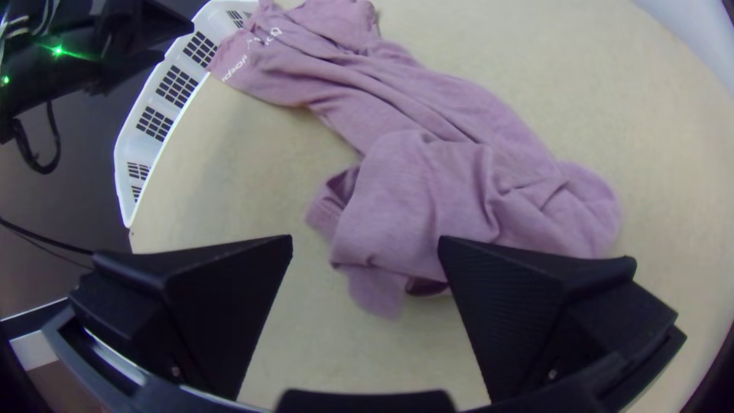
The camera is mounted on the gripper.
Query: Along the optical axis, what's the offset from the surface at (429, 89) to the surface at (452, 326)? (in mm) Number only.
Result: -44
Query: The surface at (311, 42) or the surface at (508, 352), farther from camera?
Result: surface at (311, 42)
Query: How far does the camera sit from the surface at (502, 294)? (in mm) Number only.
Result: 64
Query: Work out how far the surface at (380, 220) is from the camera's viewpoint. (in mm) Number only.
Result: 133
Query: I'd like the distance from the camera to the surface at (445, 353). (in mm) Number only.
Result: 146
